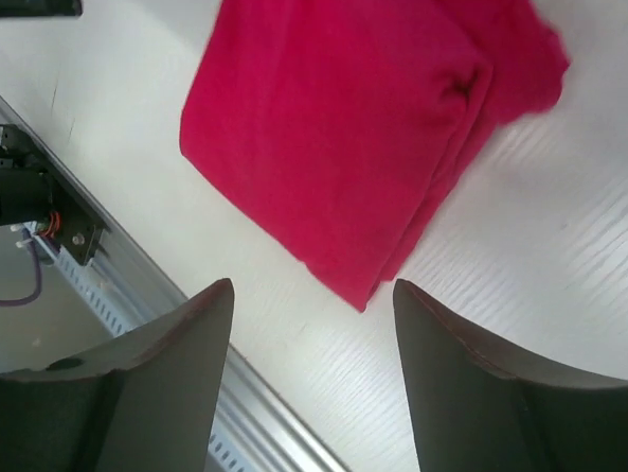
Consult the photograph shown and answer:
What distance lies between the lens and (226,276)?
37.5 cm

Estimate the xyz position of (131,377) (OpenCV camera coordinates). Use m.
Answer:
(-0.031, 0.024, 0.069)

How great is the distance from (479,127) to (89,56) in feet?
1.281

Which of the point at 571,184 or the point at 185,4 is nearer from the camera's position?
the point at 571,184

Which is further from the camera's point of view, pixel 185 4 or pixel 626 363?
pixel 185 4

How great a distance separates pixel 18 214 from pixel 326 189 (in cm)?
37.1

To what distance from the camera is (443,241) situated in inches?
10.80

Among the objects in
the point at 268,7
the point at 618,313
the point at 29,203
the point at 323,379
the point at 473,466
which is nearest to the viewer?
the point at 473,466

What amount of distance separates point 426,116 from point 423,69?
0.024 meters

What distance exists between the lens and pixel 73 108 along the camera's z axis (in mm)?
443

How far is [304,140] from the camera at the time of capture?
27.7cm

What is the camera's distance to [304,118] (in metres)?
0.275

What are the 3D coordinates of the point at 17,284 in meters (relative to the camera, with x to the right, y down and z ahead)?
(-0.422, 0.069, 0.580)

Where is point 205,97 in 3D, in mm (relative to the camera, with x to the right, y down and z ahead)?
(-82, -106, 317)

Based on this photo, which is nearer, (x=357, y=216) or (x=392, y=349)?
(x=357, y=216)

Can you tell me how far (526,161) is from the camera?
24.2cm

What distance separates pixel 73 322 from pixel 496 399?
575 millimetres

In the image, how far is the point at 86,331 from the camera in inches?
20.07

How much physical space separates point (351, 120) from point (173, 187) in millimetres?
205

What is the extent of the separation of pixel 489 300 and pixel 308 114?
0.169 metres

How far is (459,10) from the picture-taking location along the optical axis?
0.653ft

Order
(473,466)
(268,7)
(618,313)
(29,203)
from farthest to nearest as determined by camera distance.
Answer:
(29,203), (268,7), (618,313), (473,466)

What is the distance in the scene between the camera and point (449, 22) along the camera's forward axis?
193 mm
